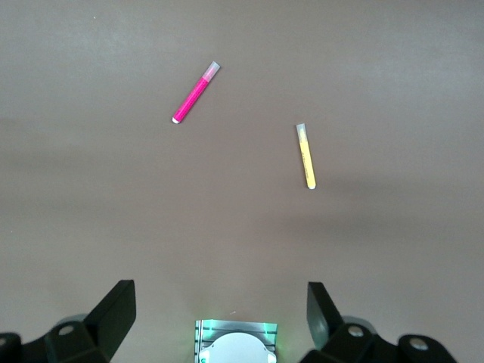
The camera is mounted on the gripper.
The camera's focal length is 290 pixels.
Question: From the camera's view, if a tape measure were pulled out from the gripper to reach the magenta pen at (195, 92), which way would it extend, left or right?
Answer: left

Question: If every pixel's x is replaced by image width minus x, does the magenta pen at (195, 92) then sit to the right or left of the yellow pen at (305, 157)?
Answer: right

